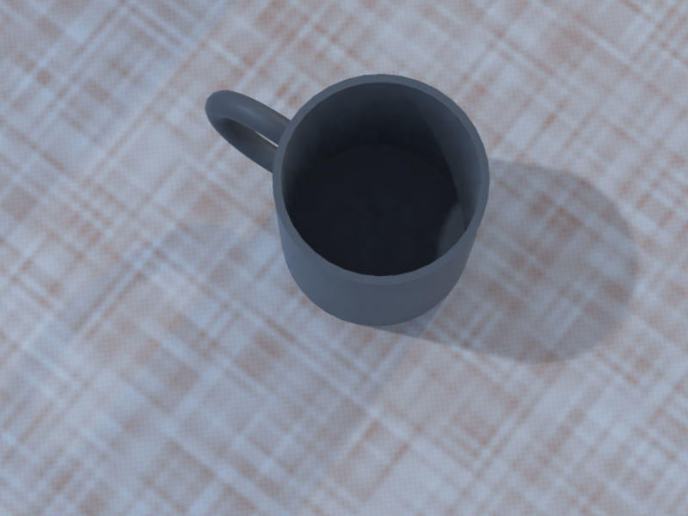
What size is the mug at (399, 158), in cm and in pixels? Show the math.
True span ≈ 7.5 cm
Edges: (279, 224), (470, 121)
Span in the image = √((470 - 279)² + (224 - 121)²) = 217 px
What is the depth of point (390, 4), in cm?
69.2
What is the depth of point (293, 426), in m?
0.658
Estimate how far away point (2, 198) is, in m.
0.676
